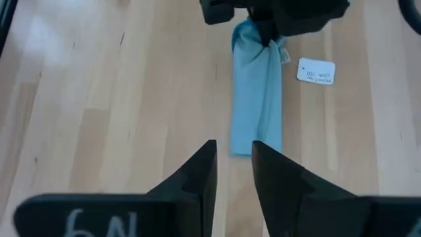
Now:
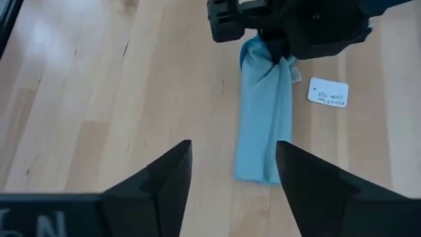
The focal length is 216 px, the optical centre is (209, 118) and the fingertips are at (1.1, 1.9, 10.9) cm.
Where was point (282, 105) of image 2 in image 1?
[272, 86]
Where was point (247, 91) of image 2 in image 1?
[239, 74]
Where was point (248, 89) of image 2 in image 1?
[240, 72]
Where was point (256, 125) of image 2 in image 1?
[248, 105]
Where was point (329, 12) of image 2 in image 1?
out of view
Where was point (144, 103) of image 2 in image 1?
[142, 91]
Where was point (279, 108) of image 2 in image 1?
[270, 90]
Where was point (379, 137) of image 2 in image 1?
[364, 110]
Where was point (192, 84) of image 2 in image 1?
[187, 70]
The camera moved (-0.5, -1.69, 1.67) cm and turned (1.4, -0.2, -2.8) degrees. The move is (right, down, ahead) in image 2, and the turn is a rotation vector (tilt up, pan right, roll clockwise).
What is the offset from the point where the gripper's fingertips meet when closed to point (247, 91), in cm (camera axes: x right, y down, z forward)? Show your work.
In image 1: (239, 74)
Lens distortion: small
Without the rotation = (239, 74) rotated by (-1.4, 0.2, 2.8) degrees = (242, 81)
Parallax in y = 81 − 91 = -10 px
Pixels from centre = 81 − 118 = -37 px
Depth = (focal length × move down − pixels from centre × move ahead) / parallax = (216 × (-1.69) − (-37) × 1.67) / (-10) = (-365.04 − (-61.79)) / (-10) = -303.25 / (-10) = 30.3 cm
Right of the camera = (x − centre x) × depth / focal length = (247 − 209) × 30.3 / 216 = 5.3 cm
Down from the camera = (y − centre y) × depth / focal length = (91 − 118) × 30.3 / 216 = -3.8 cm
From the fingertips = (right, down, depth) − fingertips = (5.3, -3.8, 30.3) − (1.1, 1.9, 10.9) = (4.2, -5.7, 19.4) cm
Is that point where the fingertips would close? no
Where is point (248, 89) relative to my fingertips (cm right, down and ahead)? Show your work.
In image 1: (240, 72)
Lens distortion: small
Without the rotation = (240, 72) rotated by (-1.4, 0.2, 2.8) degrees = (243, 79)
Parallax in y = 79 − 89 = -10 px
Pixels from centre = 79 − 118 = -39 px
Depth = (focal length × move down − pixels from centre × move ahead) / parallax = (216 × (-1.69) − (-39) × 1.67) / (-10) = (-365.04 − (-65.13)) / (-10) = -299.91 / (-10) = 30.0 cm
Right of the camera = (x − centre x) × depth / focal length = (248 − 209) × 30.0 / 216 = 5.4 cm
Down from the camera = (y − centre y) × depth / focal length = (89 − 118) × 30.0 / 216 = -4.0 cm
From the fingertips = (right, down, depth) − fingertips = (5.4, -4.0, 30.0) − (1.1, 1.9, 10.9) = (4.3, -5.9, 19.1) cm
Is that point where the fingertips would close? no
